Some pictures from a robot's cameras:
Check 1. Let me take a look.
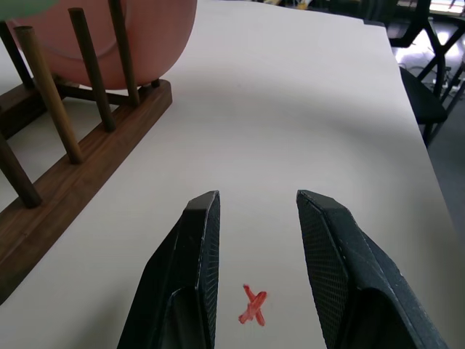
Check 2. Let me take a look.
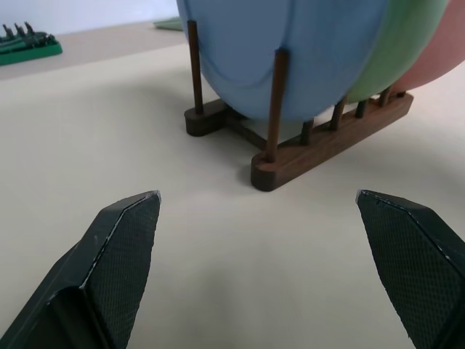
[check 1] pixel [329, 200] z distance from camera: 8.2 centimetres.
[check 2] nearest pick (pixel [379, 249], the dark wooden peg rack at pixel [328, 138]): Pixel [379, 249].
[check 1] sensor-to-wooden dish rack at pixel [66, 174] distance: 17.2 centimetres.
